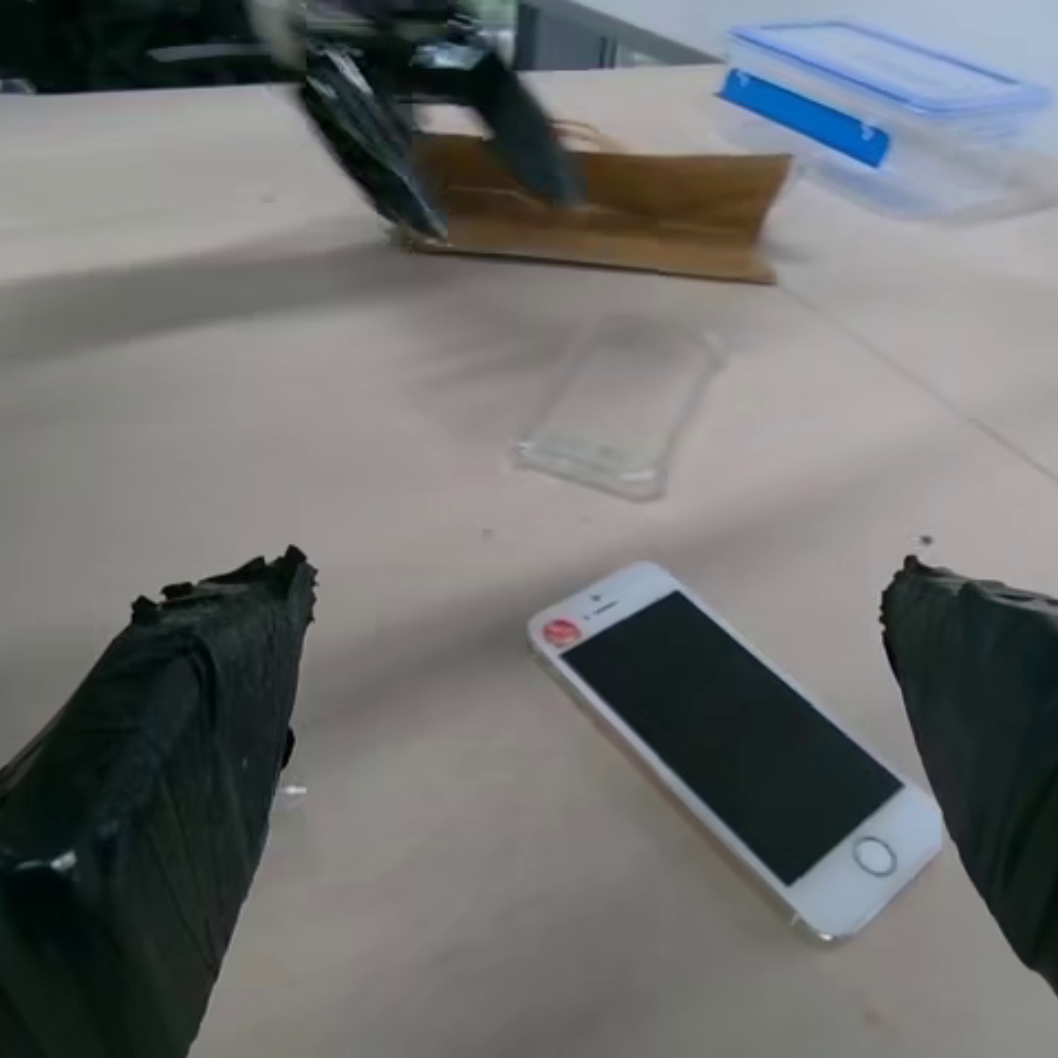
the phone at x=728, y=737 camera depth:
23.6 centimetres
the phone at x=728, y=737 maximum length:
11.7 centimetres
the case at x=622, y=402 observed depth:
34.8 centimetres
